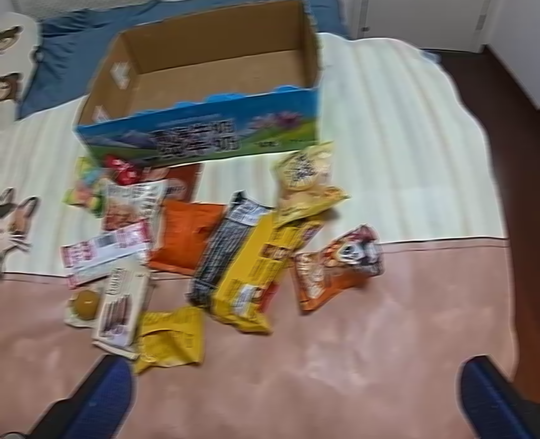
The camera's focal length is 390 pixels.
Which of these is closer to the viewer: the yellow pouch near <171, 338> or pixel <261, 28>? yellow pouch near <171, 338>
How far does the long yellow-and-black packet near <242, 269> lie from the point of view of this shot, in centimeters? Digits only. 41.6
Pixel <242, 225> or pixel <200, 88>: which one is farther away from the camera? pixel <200, 88>
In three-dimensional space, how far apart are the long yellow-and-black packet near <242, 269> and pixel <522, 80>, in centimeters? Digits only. 206.7
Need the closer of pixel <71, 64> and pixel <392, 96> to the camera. pixel <392, 96>
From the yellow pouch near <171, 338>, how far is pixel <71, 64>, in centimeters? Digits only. 123.6
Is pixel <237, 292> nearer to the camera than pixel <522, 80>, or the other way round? pixel <237, 292>
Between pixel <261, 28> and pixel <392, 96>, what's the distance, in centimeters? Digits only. 23.7
